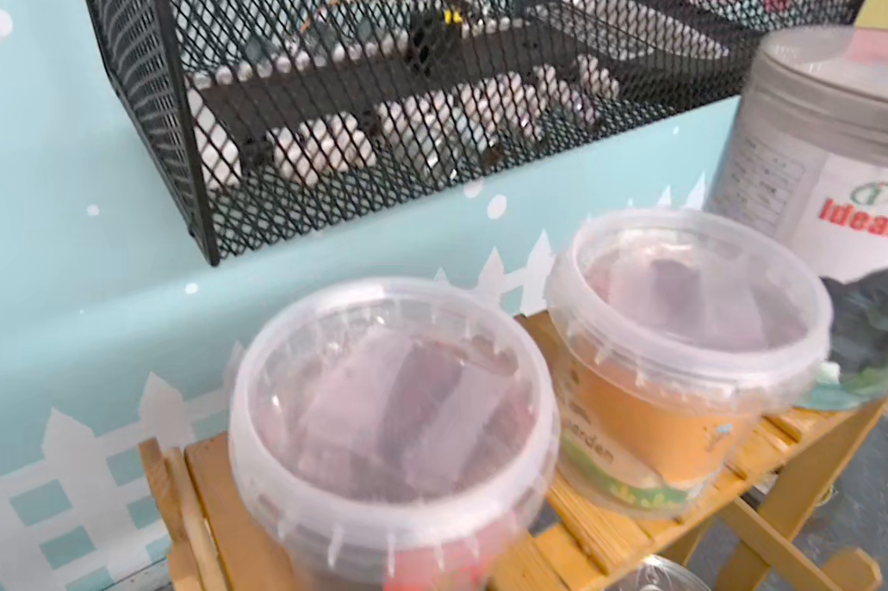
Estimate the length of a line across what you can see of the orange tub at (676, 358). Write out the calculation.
Real size ≈ 7.8 cm
Edges: (681, 209), (703, 494)
Apparent size = √((703 − 681)² + (494 − 209)²) = 286 px
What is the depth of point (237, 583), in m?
0.154
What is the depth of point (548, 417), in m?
0.115
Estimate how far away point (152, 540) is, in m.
0.470
